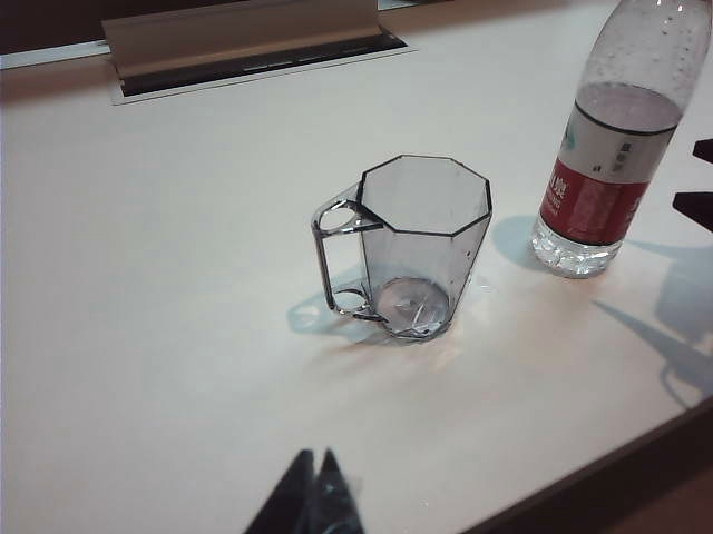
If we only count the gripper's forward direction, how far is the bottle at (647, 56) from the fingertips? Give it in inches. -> 9.4 inches
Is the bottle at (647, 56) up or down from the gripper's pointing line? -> up
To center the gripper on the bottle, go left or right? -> right
